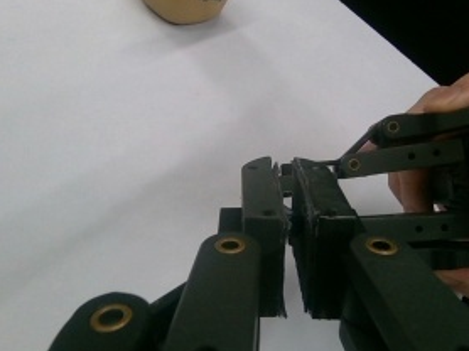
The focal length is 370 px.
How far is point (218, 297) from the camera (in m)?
0.061
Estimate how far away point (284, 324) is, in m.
0.218
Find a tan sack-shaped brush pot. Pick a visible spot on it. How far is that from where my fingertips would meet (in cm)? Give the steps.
Where the fingertips would meet: pixel (278, 192), depth ~ 11.2 cm
Tan sack-shaped brush pot: pixel (188, 4), depth ~ 30.3 cm
Forward = object depth - fingertip depth = 30.3 - 11.2 = 19.1 cm
Right of the fingertips ~ -5.8 cm
Down from the fingertips ~ -15.3 cm
Total distance = sqrt(forward**2 + right**2 + down**2) = sqrt(19.1**2 + (-5.8)**2 + (-15.3)**2) = 25.2 cm
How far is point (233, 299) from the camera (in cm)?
6.1
